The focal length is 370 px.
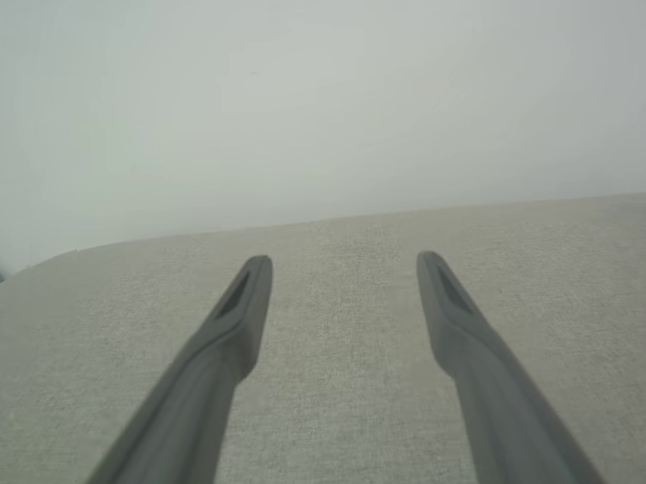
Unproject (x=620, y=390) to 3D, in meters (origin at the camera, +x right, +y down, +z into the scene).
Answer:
(0.168, 0.085, 0.186)

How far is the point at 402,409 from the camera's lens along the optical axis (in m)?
0.203

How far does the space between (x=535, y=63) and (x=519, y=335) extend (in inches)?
18.06

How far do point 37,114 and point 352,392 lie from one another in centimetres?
65.7

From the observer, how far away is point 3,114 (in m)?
0.597

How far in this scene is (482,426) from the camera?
60mm

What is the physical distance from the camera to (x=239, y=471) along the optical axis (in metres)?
0.191

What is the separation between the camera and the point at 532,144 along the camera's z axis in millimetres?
557

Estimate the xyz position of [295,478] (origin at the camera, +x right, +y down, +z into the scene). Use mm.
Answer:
(-14, 118, 184)

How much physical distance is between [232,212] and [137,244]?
20.3 centimetres

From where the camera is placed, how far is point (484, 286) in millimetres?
279

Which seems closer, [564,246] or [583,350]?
[583,350]

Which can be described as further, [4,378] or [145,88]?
[145,88]

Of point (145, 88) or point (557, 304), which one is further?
point (145, 88)

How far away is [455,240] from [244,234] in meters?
0.240

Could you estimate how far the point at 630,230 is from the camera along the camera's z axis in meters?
0.318

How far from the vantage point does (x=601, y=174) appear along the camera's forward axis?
57.3 cm

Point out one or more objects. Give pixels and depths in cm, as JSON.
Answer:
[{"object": "pale wall", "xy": [334, 92], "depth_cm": 54.1}]
